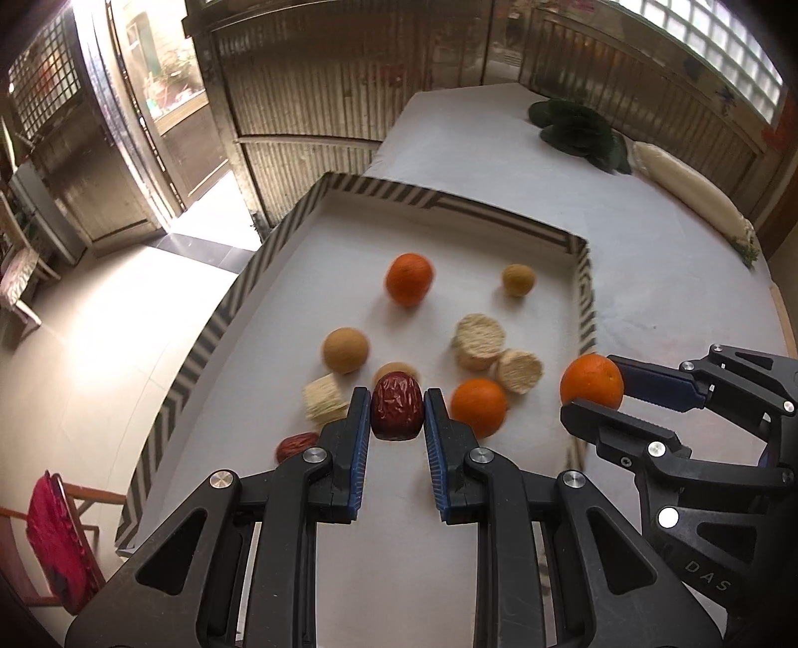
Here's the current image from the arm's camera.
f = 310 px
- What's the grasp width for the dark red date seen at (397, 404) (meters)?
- 0.020 meters.
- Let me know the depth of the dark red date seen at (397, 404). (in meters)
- 0.111 meters.
